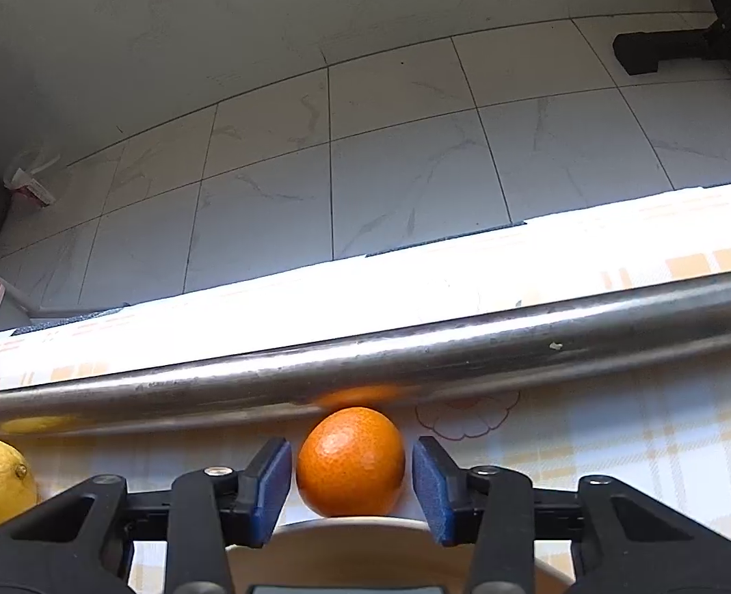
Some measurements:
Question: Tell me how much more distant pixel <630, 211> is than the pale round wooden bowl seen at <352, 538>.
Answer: Close to 6.9 cm.

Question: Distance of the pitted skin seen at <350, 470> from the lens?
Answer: Maybe 13.9 cm.

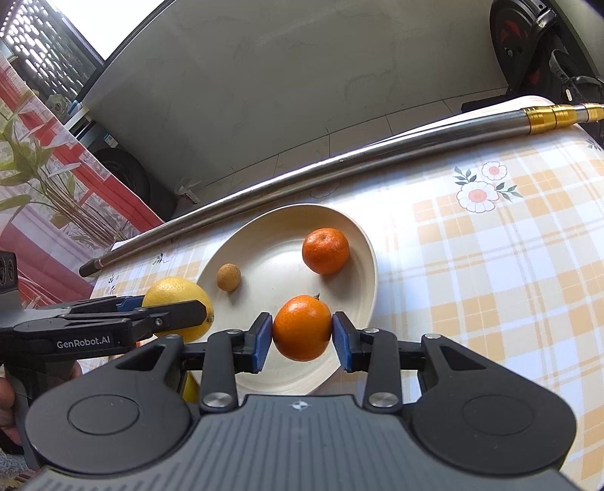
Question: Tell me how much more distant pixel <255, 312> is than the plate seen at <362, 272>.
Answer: Close to 4.1 cm.

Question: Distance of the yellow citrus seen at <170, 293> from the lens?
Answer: Maybe 20.0 cm.

